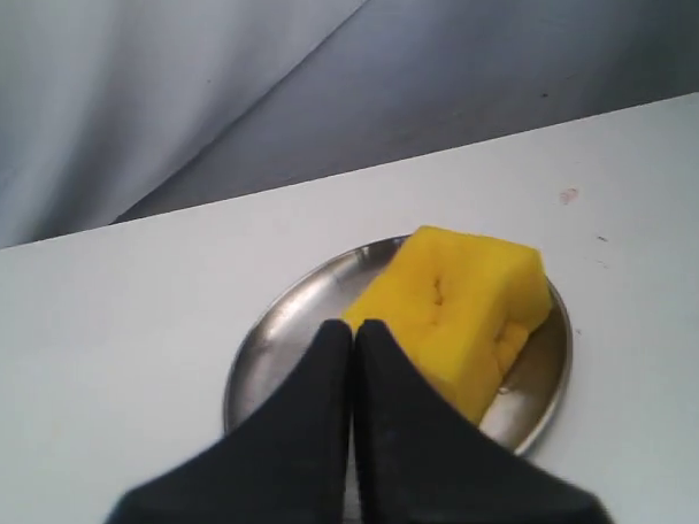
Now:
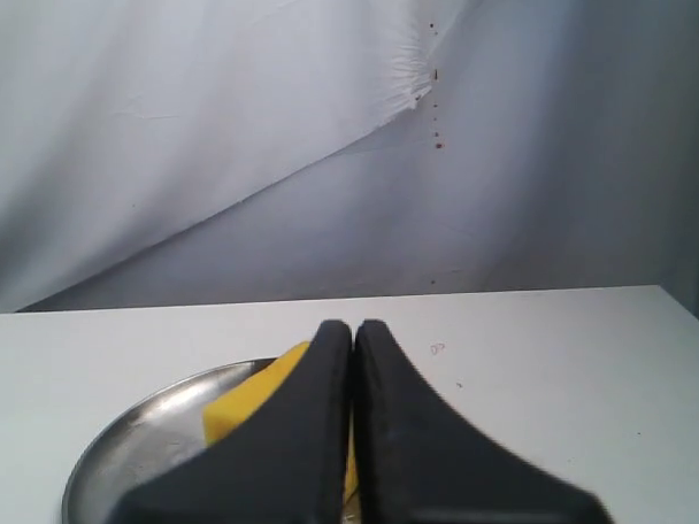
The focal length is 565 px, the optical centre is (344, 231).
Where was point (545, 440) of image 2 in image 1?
out of view
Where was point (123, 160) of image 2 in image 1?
[180, 34]
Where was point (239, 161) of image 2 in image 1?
[301, 5]
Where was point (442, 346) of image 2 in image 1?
[573, 192]
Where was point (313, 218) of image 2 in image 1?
[396, 52]
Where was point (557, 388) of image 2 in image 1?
out of view
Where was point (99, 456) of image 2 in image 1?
[244, 368]
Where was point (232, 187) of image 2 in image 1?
[301, 38]
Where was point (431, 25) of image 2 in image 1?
out of view
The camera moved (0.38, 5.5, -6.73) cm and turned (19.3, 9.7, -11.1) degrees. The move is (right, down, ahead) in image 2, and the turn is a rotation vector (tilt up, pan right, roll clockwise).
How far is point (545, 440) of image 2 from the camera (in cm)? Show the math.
Match in image 1: out of view, so can't triangulate
Estimated depth ~ 44.7 cm
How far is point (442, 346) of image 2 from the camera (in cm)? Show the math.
Match in image 1: (573, 192)
Lens distortion: small
Without the rotation = (573, 192) rotated by (-19.3, -9.7, 11.1) degrees = (460, 419)
Parallax in y = 419 - 346 = 73 px
Pixels from centre = 419 - 231 = 188 px
Depth = (focal length * move down - pixels from centre * move ahead) / parallax = (565 * 5.5 - 188 * (-6.73)) / 73 = (3107.5 - (-1265.24)) / 73 = 4372.74 / 73 = 59.9 cm
